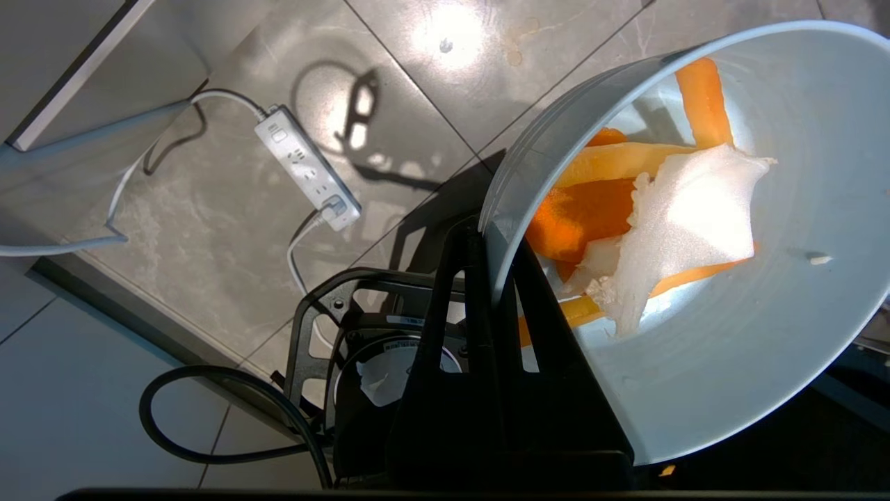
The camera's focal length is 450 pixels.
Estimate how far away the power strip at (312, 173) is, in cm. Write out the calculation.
Physical size: about 20.9 cm
Endpoints: (268, 117), (351, 222)
Apparent size = sqrt((351 - 268)^2 + (222 - 117)^2) = 134 px
Distance from the camera = focal length * physical size / apparent size = 450 * 20.9 / 134 = 70.2 cm
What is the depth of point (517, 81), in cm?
74.9
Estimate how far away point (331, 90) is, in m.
0.715
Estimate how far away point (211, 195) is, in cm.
75.8
